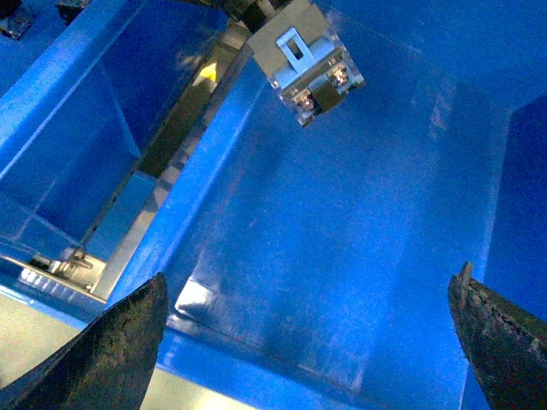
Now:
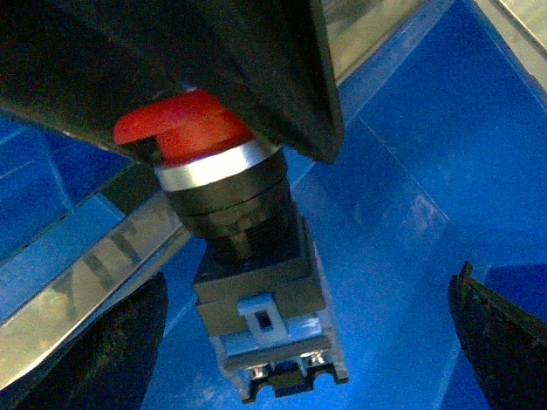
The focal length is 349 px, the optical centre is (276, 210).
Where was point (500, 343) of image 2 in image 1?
on the gripper
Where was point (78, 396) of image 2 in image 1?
on the gripper
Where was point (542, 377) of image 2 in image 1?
on the gripper
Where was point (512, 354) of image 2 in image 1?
on the gripper
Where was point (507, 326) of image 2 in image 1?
on the gripper
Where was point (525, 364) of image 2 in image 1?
on the gripper
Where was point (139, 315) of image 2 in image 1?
on the gripper
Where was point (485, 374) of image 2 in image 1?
on the gripper
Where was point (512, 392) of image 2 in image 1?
on the gripper
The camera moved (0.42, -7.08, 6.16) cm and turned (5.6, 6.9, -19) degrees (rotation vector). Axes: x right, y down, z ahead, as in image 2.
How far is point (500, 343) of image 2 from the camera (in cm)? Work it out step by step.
Same point in image 1: it moves with the camera, so can't triangulate
Depth by eye ≈ 8.1 cm
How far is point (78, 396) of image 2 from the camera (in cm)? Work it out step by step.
Same point in image 1: it moves with the camera, so can't triangulate
Depth by eye ≈ 6.6 cm
